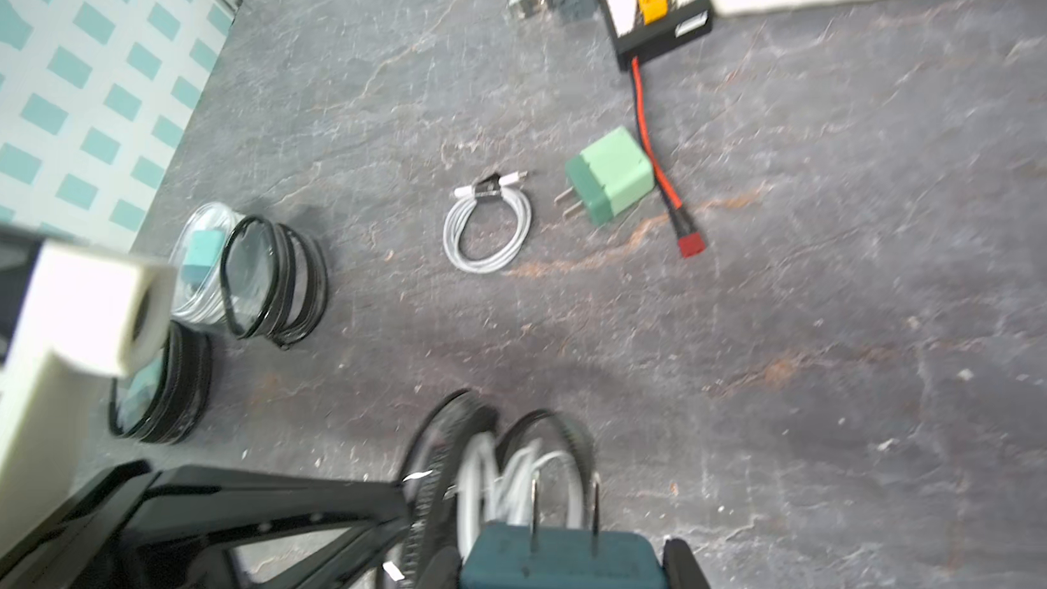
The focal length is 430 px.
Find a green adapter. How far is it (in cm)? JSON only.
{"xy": [610, 172], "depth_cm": 26.8}
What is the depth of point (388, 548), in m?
0.164
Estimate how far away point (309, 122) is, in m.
0.443
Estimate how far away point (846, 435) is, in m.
0.212
